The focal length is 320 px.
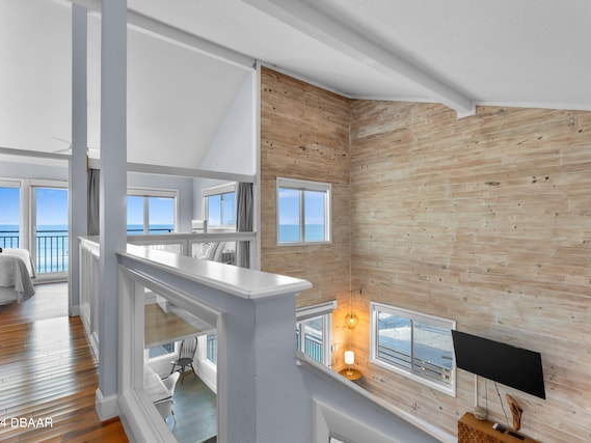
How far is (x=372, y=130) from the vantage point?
5792 mm

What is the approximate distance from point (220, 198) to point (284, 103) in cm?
252

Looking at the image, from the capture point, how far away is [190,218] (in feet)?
25.9

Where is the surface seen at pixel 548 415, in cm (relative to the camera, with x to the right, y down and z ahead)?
(301, 230, 378)

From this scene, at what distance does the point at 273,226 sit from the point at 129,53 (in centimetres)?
326

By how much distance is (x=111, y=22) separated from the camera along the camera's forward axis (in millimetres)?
1687

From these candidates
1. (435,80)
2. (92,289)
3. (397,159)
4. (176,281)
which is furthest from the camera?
(397,159)

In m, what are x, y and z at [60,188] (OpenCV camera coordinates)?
(-4.79, -0.68, 6.70)

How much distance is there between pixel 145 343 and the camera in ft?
5.65

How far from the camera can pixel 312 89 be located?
5.59m

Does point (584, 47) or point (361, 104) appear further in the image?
point (361, 104)

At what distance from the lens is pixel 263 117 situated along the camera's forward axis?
5.04m

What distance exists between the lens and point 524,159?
13.2 feet

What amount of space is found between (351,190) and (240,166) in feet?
7.01

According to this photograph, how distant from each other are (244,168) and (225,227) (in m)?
1.45

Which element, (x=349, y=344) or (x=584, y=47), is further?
(x=349, y=344)

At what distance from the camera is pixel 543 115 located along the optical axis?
12.7 feet

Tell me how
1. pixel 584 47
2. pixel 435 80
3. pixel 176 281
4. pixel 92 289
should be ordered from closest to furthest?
pixel 176 281 → pixel 584 47 → pixel 92 289 → pixel 435 80

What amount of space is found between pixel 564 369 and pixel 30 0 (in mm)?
7391

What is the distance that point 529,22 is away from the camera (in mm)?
1920

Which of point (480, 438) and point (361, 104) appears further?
point (361, 104)

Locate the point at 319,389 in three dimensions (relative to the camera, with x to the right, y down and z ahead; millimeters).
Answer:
(57, 397, 762)

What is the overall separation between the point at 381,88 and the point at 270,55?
1.80 metres
